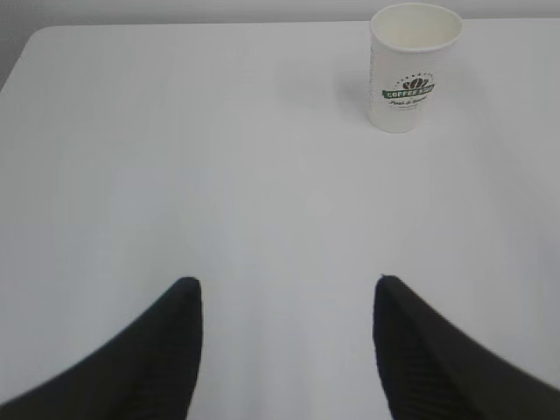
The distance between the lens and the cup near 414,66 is 41 cm.
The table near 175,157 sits 47 cm from the camera.
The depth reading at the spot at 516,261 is 39 cm.
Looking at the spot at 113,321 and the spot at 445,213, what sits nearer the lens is the spot at 113,321.
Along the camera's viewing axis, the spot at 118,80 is 55 cm out.
